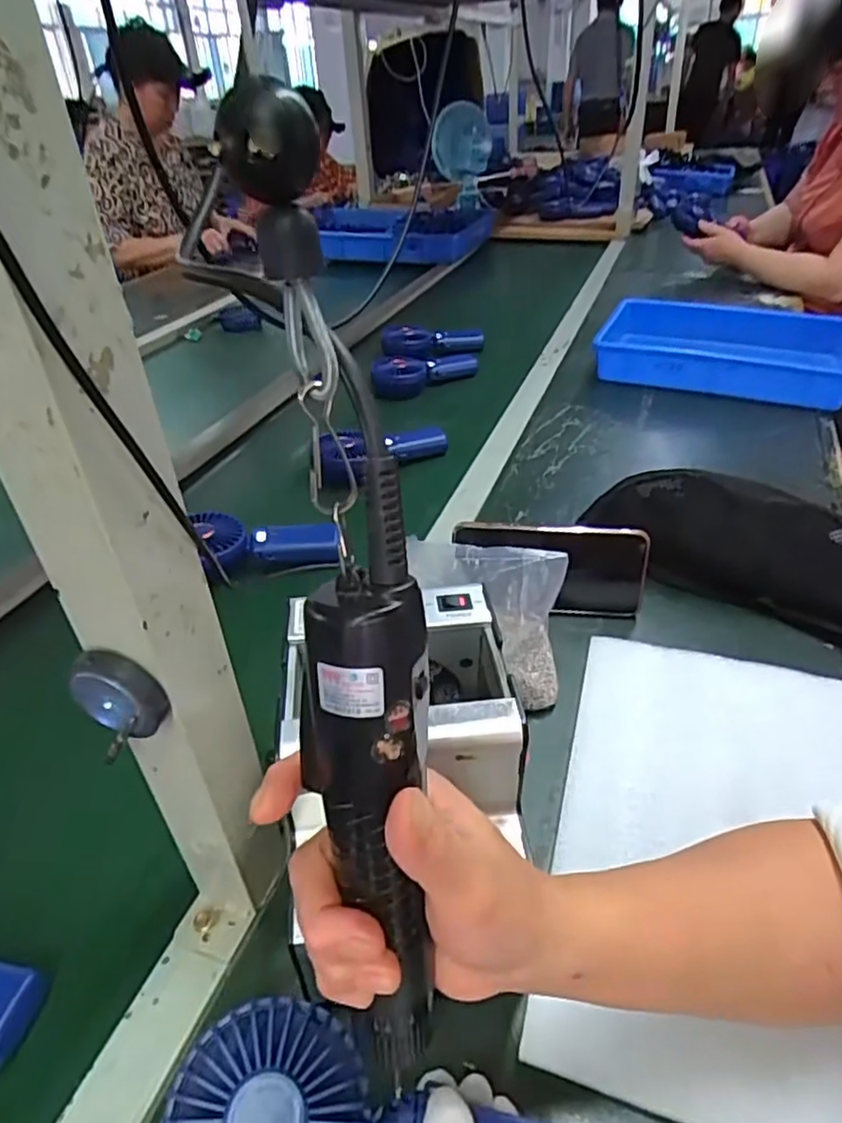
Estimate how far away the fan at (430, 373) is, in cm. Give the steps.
Opposite edges: (370, 374), (478, 370)
True size: about 17.9 cm
Size in pixels = sqrt((478 - 370)^2 + (374 - 370)^2) = 108 px
Focal length: about 660 px
Depth = focal length * true size / size in pixels = 660 * 17.9 / 108 = 109.4 cm
